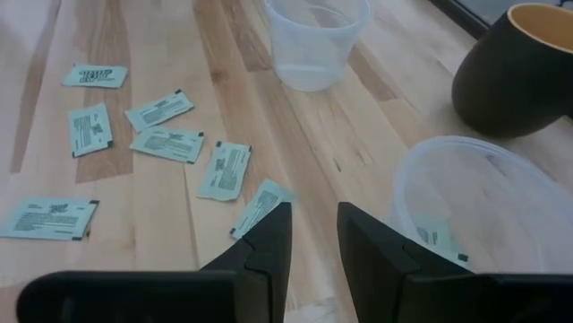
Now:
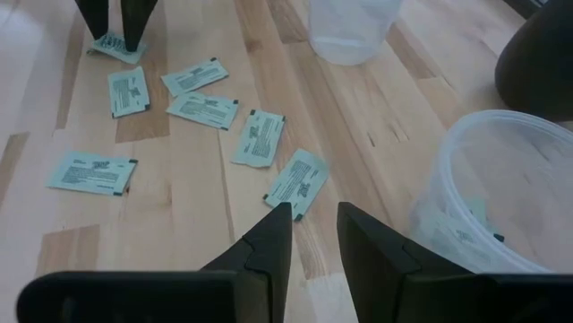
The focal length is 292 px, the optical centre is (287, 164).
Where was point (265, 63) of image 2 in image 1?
[231, 93]
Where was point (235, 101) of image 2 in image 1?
[201, 134]
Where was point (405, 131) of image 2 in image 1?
[369, 154]
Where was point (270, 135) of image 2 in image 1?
[237, 167]
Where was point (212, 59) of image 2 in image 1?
[177, 91]
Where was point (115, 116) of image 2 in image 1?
[76, 155]
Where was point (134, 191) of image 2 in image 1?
[95, 234]
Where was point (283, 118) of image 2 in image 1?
[249, 149]
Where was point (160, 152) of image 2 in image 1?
[123, 190]
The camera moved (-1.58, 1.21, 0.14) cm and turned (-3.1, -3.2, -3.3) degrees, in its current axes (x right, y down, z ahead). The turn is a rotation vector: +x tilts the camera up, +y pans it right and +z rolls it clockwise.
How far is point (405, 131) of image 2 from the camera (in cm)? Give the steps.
Same point in image 1: (369, 154)
Lens distortion: small
Corrected for the turn = (369, 154) rotated by (3.1, 3.2, 3.3) degrees = (388, 143)
Parallax in x = 388 - 405 = -17 px
Pixels from centre = 388 - 287 = 101 px
Depth = (focal length * move right - pixels from centre * move ahead) / parallax = (292 * (-1.58) - 101 * 0.14) / (-17) = (-461.36 - 14.14) / (-17) = -475.5 / (-17) = 28.0 cm
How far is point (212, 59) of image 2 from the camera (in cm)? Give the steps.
Same point in image 1: (177, 91)
Lens distortion: small
Corrected for the turn = (177, 91) rotated by (3.1, 3.2, 3.3) degrees = (198, 70)
Parallax in x = 198 - 212 = -14 px
Pixels from centre = 198 - 287 = -89 px
Depth = (focal length * move right - pixels from centre * move ahead) / parallax = (292 * (-1.58) - (-89) * 0.14) / (-14) = (-461.36 - (-12.46)) / (-14) = -448.9 / (-14) = 32.1 cm
